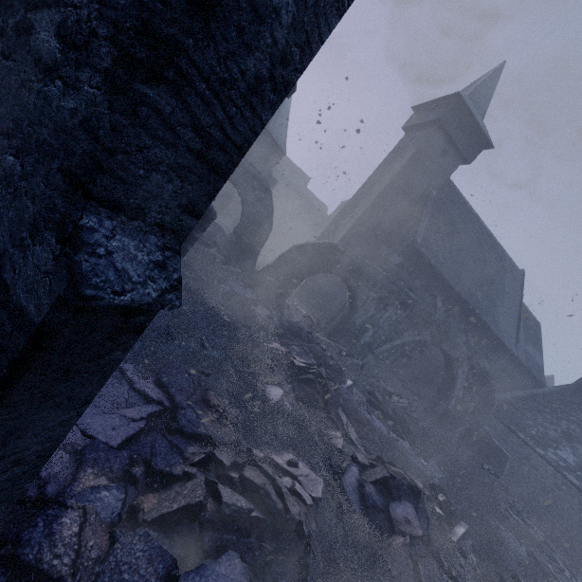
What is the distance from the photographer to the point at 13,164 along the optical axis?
1.35m

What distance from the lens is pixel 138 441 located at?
2962 mm

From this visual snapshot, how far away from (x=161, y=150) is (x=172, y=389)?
131 inches

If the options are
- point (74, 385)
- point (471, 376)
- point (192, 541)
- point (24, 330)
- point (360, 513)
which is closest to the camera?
point (24, 330)

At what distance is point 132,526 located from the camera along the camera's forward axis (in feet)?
7.59

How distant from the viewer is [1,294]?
131 cm

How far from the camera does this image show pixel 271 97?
1.60 m

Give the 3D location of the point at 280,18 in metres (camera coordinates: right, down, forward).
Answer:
(-0.05, -1.21, 1.35)

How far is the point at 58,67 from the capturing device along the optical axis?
1.34 metres

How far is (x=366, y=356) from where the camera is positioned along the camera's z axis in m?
15.0

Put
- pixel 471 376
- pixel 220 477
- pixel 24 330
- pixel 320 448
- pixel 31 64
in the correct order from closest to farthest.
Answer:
pixel 24 330
pixel 31 64
pixel 220 477
pixel 320 448
pixel 471 376

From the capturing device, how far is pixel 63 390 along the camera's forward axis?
1.61 m

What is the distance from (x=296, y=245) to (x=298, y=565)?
1095 cm

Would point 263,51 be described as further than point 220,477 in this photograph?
No

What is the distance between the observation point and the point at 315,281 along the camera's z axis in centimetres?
1990

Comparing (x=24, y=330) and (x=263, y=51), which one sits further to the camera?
(x=263, y=51)

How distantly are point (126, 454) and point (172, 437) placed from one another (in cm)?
53

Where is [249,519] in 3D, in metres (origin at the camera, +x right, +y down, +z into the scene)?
(-0.39, 2.15, 2.84)

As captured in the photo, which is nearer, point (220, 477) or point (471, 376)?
point (220, 477)

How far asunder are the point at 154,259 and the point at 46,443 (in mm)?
1333

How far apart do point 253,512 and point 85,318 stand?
2.57 metres

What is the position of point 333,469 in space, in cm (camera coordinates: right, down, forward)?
(75, 318, 540)

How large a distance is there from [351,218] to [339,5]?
1904 cm
